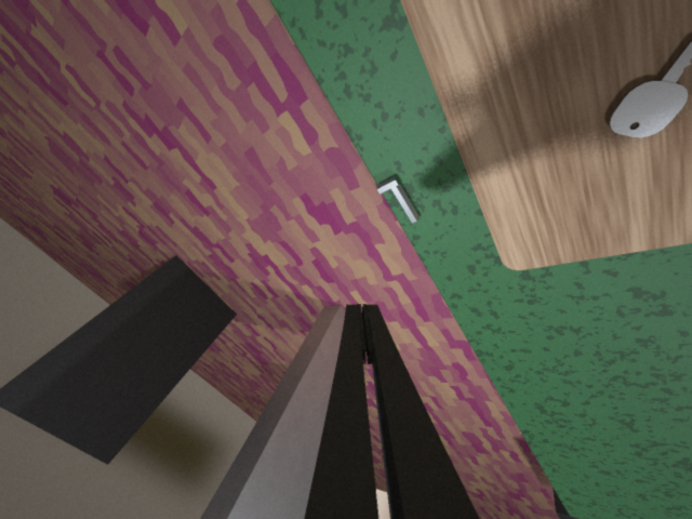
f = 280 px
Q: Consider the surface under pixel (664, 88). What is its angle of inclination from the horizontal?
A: 1 deg
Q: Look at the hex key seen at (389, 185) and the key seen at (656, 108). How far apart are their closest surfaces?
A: 5.0 inches
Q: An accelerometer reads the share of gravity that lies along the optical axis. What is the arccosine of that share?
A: 46 deg
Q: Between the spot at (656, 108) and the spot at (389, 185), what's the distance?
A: 6.1 inches
